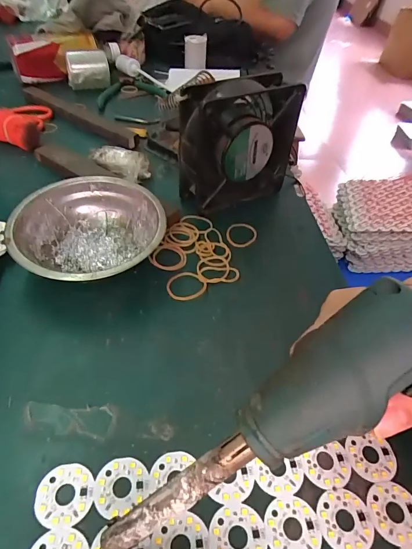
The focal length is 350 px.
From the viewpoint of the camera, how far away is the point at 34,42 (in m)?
0.565

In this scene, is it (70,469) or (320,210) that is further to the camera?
(320,210)

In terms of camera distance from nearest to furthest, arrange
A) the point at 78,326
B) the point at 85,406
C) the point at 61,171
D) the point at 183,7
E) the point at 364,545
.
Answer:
the point at 364,545
the point at 85,406
the point at 78,326
the point at 61,171
the point at 183,7

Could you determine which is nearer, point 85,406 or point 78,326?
point 85,406

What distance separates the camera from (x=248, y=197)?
40.6cm

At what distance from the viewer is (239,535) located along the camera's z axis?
0.188 meters

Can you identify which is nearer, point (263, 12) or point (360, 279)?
point (263, 12)

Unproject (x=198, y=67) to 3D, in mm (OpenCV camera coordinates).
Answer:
(-14, -392, 657)

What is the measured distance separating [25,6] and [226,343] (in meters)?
1.066

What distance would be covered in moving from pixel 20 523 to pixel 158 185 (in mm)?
334

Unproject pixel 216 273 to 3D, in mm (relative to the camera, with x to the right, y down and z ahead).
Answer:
(10, -1, 320)

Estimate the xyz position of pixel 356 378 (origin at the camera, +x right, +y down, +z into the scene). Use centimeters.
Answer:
(5.6, 3.8, 12.9)

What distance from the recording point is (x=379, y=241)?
3.093 ft

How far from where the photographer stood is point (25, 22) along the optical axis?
0.867 m

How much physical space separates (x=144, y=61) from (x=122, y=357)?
2.187 ft

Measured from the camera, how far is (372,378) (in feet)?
0.417

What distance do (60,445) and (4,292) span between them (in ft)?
0.481

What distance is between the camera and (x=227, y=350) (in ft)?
0.876

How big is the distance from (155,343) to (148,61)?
2.225 feet

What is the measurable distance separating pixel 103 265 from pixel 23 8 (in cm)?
94.7

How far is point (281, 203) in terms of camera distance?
1.359ft

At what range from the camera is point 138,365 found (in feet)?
0.830

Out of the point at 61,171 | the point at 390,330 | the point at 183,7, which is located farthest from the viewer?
the point at 183,7
